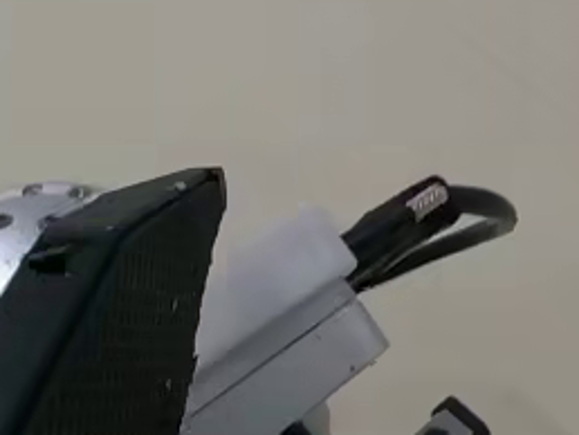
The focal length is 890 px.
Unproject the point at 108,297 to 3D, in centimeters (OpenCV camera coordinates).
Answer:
(-1.4, 0.6, 7.5)

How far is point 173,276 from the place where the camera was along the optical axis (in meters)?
0.091

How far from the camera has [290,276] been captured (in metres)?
0.150

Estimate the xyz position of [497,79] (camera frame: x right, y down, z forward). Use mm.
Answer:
(112, -74, 468)

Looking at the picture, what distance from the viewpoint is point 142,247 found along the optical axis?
83 millimetres

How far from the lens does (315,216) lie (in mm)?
156

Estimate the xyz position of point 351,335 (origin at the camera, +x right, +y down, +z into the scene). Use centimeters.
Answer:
(1.1, 2.0, 15.3)

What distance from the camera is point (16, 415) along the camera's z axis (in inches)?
2.47

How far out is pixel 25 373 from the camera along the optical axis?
66 millimetres

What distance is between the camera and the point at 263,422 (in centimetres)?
14.8

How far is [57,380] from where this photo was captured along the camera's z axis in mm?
67

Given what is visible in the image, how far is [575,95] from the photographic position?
0.450 meters

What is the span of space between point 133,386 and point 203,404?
6.7cm
